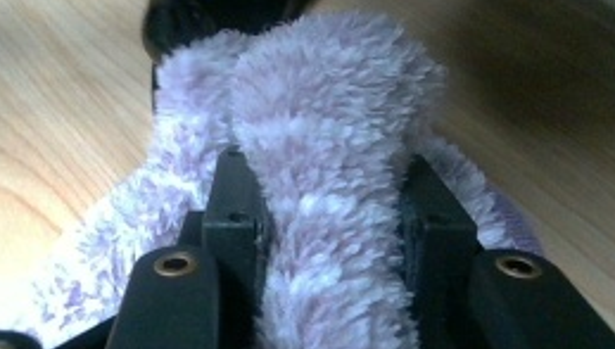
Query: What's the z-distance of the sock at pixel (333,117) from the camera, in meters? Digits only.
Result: 0.091
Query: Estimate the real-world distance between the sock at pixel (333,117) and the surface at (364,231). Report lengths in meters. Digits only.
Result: 0.021
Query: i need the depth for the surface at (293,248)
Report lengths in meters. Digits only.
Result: 0.082
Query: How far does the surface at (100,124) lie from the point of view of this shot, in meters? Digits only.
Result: 0.161
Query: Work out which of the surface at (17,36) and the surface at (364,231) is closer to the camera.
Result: surface at (364,231)
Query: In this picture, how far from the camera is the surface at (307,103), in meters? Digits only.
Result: 0.092
